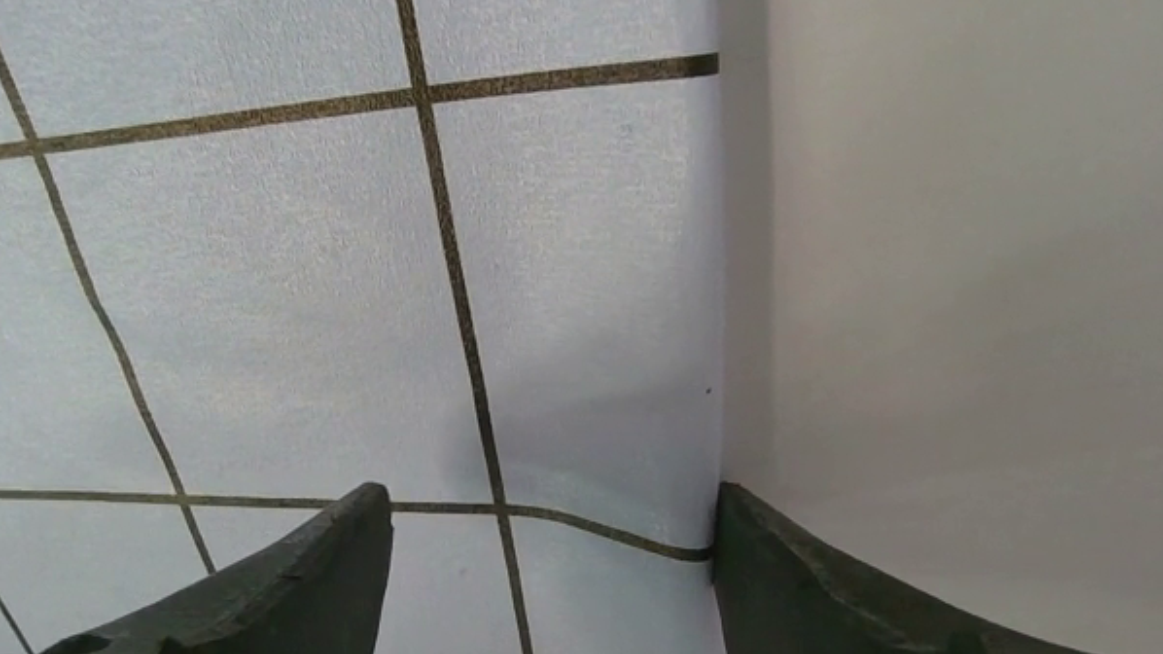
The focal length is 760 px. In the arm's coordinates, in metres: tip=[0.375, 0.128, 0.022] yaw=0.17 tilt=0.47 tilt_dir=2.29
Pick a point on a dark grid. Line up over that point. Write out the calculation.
Dark grid: pixel (422, 96)
Going straight down, the gripper lands at: (551, 489)
Error right in the image ≈ -0.022 m
Error up in the image ≈ 0.073 m
Image right, in the arm's axes = (cos(yaw), sin(yaw)) = (cos(0.17), sin(0.17)) = (0.986, 0.169)
Image up, in the arm's axes = (-sin(yaw), cos(yaw)) = (-0.169, 0.986)
Move = error right × image right + error up × image up = -0.022 × (0.986, 0.169) + 0.073 × (-0.169, 0.986) = (-0.034, 0.068) m
Target = tip + move = (0.375, 0.128) + (-0.034, 0.068) = (0.341, 0.196) m
Length of the move = √((-0.034)² + 0.068²) = 0.076 m
Already lined up (within 0.02 m)? 0.076 ≥ 0.02, so no
